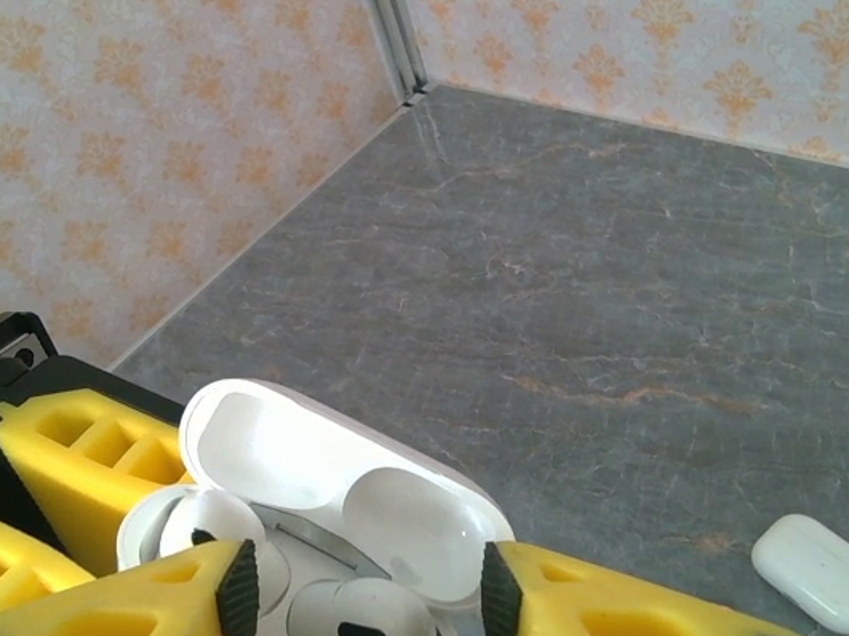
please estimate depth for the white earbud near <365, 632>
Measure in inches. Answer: Roughly 3.5 inches
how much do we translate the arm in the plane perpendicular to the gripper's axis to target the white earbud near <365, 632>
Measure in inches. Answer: Left by 0.0 inches / down by 0.2 inches
